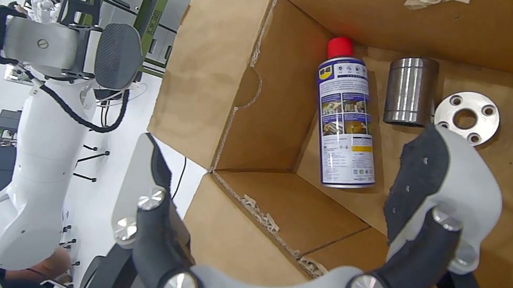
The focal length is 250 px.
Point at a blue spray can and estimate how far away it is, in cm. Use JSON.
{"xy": [346, 121], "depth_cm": 28.9}
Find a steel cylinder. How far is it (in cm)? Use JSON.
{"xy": [411, 91], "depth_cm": 26.3}
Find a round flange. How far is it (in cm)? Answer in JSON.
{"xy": [468, 116], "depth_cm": 25.7}
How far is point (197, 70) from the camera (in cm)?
32.0
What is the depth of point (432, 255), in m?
0.06
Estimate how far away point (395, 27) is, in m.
0.24
